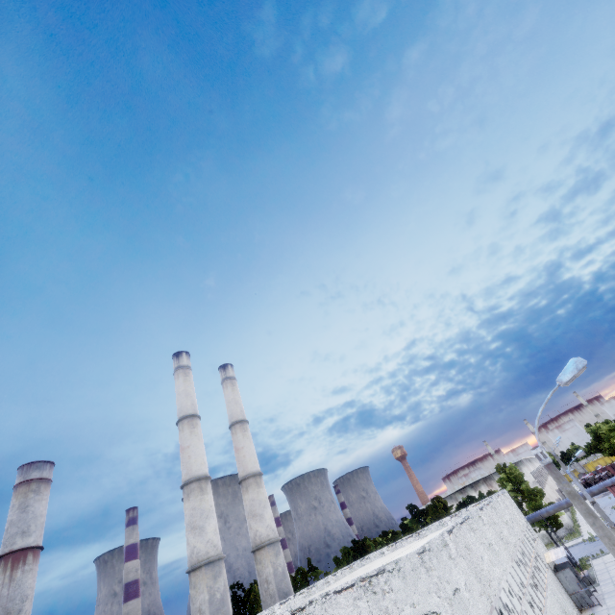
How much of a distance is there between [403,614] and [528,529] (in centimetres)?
2452

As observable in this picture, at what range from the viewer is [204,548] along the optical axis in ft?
80.0

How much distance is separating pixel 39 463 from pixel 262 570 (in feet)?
184

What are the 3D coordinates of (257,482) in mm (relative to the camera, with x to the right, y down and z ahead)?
(-5317, 18482, 32406)

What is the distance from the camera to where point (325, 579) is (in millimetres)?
29984

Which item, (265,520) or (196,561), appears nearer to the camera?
(196,561)

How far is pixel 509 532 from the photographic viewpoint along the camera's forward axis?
21484 millimetres

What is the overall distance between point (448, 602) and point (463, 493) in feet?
162

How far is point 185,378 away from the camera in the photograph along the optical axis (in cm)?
3459

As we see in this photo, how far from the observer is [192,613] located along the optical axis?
73.2 ft

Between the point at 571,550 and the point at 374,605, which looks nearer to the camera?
the point at 374,605

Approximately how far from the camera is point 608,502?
5066cm

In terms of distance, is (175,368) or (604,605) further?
(175,368)

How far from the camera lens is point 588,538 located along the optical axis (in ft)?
117

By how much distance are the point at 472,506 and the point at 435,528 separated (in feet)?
15.0

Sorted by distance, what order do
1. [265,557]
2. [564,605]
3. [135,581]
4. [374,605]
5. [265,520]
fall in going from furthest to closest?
[135,581], [265,520], [265,557], [564,605], [374,605]

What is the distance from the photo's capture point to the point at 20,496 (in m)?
54.2

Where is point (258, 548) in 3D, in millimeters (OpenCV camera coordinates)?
(-4535, 22494, 28734)

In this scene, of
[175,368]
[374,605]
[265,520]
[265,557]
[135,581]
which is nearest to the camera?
[374,605]

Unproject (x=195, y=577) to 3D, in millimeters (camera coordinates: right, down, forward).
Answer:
(-8482, 20421, 23297)

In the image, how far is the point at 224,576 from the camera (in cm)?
2395

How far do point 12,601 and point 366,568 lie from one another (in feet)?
183

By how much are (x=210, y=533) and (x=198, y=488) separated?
12.0 feet
